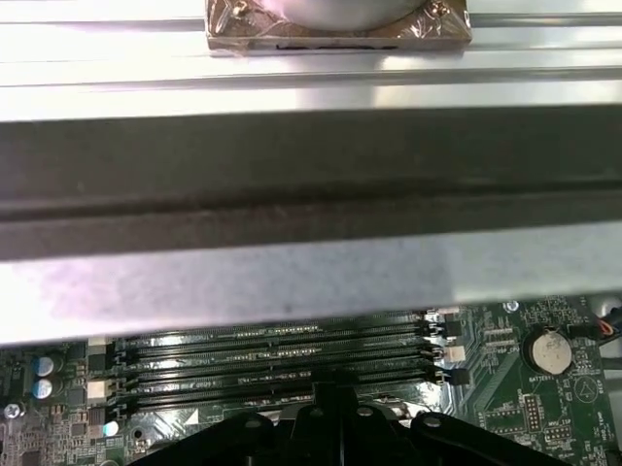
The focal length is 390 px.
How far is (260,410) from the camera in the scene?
6.79 inches

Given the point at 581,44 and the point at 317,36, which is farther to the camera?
the point at 581,44

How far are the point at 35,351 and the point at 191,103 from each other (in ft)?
0.489

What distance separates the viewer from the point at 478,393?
0.604 feet

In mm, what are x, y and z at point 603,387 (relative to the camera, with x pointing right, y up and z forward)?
(147, -75, 190)

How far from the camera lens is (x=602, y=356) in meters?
0.208

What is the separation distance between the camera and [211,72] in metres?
0.225

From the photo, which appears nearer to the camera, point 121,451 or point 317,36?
point 121,451

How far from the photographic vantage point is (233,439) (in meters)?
0.099

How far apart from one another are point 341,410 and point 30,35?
25.9 cm

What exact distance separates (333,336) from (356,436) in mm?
78

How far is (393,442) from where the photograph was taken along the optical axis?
0.312ft

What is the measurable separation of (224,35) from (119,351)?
0.179 m

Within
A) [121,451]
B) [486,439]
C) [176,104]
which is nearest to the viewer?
[486,439]

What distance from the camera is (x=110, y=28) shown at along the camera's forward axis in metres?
0.224

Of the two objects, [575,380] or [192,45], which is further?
[192,45]

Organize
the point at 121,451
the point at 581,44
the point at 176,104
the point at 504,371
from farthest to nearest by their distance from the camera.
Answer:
the point at 581,44, the point at 176,104, the point at 504,371, the point at 121,451

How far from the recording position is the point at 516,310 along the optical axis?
7.59 inches

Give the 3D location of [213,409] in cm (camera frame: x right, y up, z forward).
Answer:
(-4.3, -7.7, 17.2)

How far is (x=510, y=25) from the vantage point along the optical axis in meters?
0.249

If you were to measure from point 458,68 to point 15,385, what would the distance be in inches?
11.47

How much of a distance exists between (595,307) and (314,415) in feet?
0.601

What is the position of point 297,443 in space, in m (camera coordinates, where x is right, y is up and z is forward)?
(-0.003, -0.050, 0.094)
